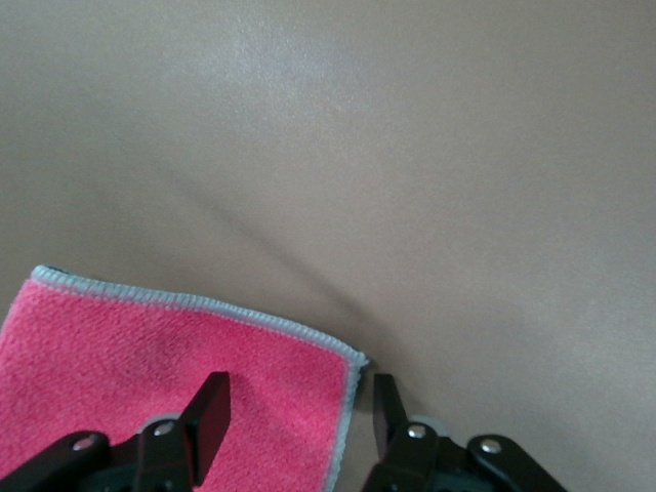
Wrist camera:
The spot at (235, 121) from the towel near (175, 378), distance? In meters, please. Round it. Answer in JSON.
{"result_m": 0.10}
How far does the spot at (291, 98) sit from the spot at (422, 130)? In meters, please. Round it. Answer in JSON.
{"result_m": 0.05}
Distance between the spot at (601, 257) and the spot at (32, 216) please
In meters, please. Round it. Answer in JSON.
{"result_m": 0.23}
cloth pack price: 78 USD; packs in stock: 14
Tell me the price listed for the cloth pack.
78 USD
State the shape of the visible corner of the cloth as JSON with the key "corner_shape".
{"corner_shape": "roughly right-angled"}
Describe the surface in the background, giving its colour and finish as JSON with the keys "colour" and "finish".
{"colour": "greyish beige", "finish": "smooth with a slight sheen"}
Has the spot at (235, 121) got more than 0.1 m of space between it and the camera? Answer in JSON.
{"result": true}
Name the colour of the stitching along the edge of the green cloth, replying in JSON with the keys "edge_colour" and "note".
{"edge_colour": "light blue", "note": "The cloth is pink, not green."}
